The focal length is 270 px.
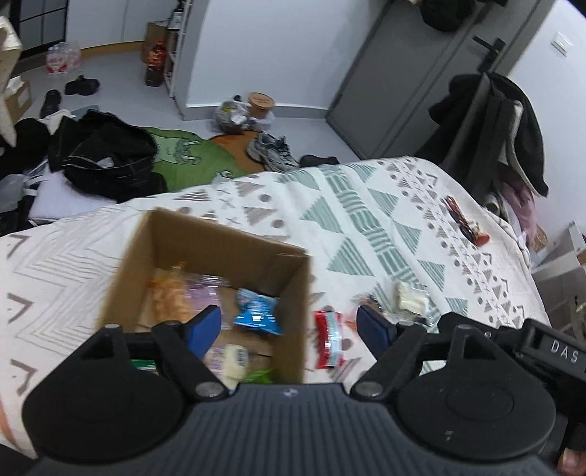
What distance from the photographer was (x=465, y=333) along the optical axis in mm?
80

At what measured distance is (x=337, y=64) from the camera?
124.5 cm

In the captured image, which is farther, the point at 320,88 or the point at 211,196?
the point at 320,88

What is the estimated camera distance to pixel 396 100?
116.1 centimetres

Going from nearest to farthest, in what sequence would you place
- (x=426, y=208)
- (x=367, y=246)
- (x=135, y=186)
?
(x=367, y=246) → (x=426, y=208) → (x=135, y=186)

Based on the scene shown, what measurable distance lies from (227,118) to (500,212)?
1.111m

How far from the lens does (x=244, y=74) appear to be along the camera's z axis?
107.9 cm

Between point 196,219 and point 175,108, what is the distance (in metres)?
1.236

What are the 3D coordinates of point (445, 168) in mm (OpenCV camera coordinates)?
(471, -230, 704)

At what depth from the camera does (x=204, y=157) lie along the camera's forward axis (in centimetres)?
100.2

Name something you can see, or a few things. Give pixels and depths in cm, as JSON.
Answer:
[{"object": "patterned bedspread", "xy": [366, 220], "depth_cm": 42.8}, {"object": "blue packet", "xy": [258, 311], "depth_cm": 25.5}, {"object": "cardboard box", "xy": [227, 234], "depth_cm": 22.5}, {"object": "purple packet", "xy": [201, 293], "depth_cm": 24.8}, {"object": "green rug", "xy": [190, 157], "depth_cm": 98.2}, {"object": "red packet", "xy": [328, 342], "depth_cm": 28.1}]

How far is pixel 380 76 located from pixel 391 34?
26.1 centimetres

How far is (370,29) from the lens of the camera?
1086 mm

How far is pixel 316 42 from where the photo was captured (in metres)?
1.071

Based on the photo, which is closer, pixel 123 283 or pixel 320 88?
pixel 123 283

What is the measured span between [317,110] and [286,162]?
682mm

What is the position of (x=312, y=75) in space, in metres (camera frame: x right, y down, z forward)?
(0.119, -0.901, 1.250)

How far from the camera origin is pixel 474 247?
512 millimetres
